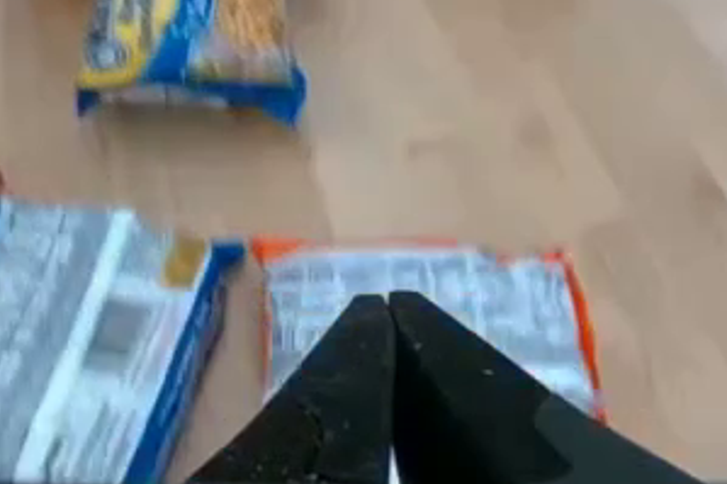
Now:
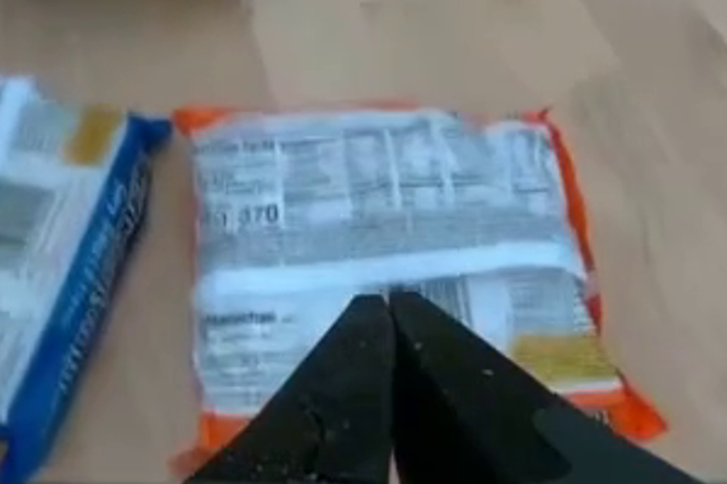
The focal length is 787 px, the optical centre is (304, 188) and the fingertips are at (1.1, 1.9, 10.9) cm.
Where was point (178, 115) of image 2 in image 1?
[254, 245]
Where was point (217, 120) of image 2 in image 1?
[286, 251]
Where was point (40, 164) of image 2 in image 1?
[141, 284]
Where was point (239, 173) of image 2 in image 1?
[304, 298]
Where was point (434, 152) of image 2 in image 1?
[467, 284]
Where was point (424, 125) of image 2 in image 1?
[459, 260]
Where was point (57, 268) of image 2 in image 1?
[155, 374]
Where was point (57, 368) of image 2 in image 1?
[153, 458]
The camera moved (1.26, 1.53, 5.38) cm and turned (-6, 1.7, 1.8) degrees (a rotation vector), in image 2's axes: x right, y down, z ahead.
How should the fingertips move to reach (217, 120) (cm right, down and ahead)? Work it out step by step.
Same point in image 1: (286, 251)
Lens distortion: small
Corrected for the turn = (286, 251) rotated by (6, -1.7, -1.8) degrees = (263, 169)
Disparity in y = 169 − 120 = 49 px
Pixels from centre = 169 − 188 = -19 px
Depth = (focal length × move down − pixels from centre × move ahead) ÷ disparity = (787 × 1.53 − (-19) × 5.38) ÷ 49 = (1204.11 − (-102.22)) ÷ 49 = 1306.33 ÷ 49 = 26.7 cm
Right of the camera = (x − centre x) × depth ÷ focal length = (217 − 304) × 26.7 ÷ 787 = -3.0 cm
Down from the camera = (y − centre y) × depth ÷ focal length = (120 − 188) × 26.7 ÷ 787 = -2.3 cm
From the fingertips = (right, down, depth) − fingertips = (-3.0, -2.3, 26.7) − (1.1, 1.9, 10.9) = (-4.1, -4.2, 15.8) cm
Between the fingers? no
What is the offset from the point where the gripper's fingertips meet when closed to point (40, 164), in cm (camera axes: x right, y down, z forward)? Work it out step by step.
Same point in image 1: (141, 284)
Lens distortion: small
Corrected for the turn = (141, 284) rotated by (6, -1.7, -1.8) degrees = (120, 207)
Disparity in x = 120 − 40 = 80 px
Pixels from centre = 120 − 304 = -184 px
Depth = (focal length × move right − pixels from centre × move ahead) ÷ disparity = (787 × 1.26 − (-184) × 5.38) ÷ 80 = (991.62 − (-989.92)) ÷ 80 = 1981.54 ÷ 80 = 24.8 cm
Right of the camera = (x − centre x) × depth ÷ focal length = (40 − 304) × 24.8 ÷ 787 = -8.3 cm
Down from the camera = (y − centre y) × depth ÷ focal length = (164 − 188) × 24.8 ÷ 787 = -0.8 cm
From the fingertips = (right, down, depth) − fingertips = (-8.3, -0.8, 24.8) − (1.1, 1.9, 10.9) = (-9.4, -2.7, 13.9) cm
Between the fingers? no
